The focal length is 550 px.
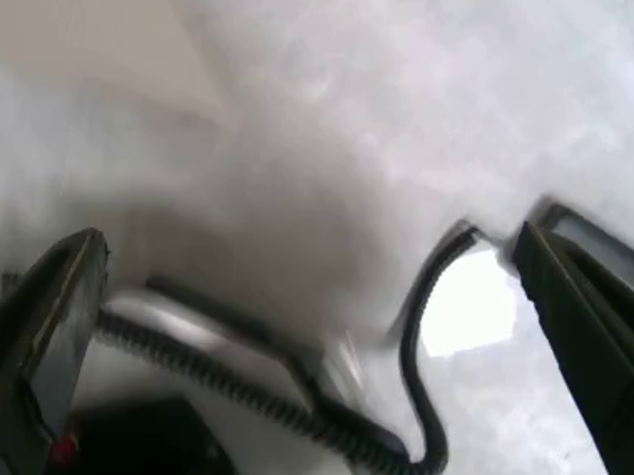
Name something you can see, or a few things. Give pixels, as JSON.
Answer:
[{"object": "coiled cable", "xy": [243, 382]}]

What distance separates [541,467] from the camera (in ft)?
2.313

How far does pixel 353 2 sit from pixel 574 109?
269mm

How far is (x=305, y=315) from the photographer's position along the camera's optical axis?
0.693 m

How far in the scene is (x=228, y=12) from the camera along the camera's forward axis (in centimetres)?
64.3

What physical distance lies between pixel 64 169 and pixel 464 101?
49.2 centimetres

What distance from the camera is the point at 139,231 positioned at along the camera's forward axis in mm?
679

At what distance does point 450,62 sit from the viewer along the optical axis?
62.9 centimetres

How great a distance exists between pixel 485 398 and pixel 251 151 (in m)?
0.419

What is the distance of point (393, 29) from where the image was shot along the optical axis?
0.630 meters

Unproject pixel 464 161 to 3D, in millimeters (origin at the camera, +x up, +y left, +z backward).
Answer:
(87, -167, -646)

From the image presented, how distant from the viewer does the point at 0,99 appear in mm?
672

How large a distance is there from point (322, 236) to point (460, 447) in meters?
0.323

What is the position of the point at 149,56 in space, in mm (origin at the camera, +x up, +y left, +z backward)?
(220, 204, -656)

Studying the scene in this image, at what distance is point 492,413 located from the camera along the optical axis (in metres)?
0.691
